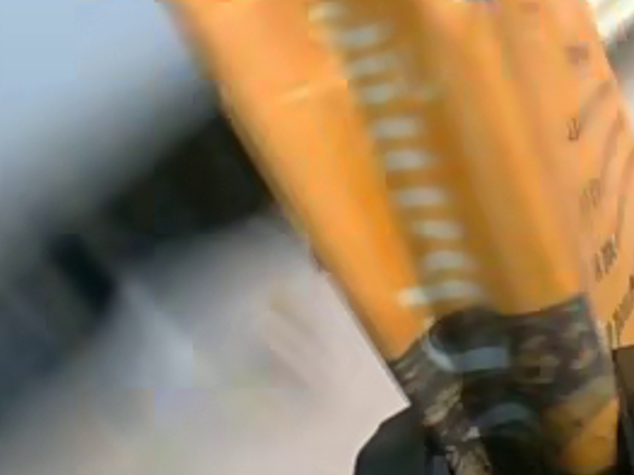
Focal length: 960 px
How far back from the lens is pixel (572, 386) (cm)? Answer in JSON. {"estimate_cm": 6.9}
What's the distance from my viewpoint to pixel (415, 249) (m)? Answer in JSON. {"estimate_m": 0.069}
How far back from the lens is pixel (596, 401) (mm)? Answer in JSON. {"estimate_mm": 69}
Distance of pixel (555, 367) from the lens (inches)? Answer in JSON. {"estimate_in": 2.7}
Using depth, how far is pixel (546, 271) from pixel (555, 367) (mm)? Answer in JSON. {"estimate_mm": 7}
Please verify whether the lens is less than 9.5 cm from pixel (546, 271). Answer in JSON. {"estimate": true}
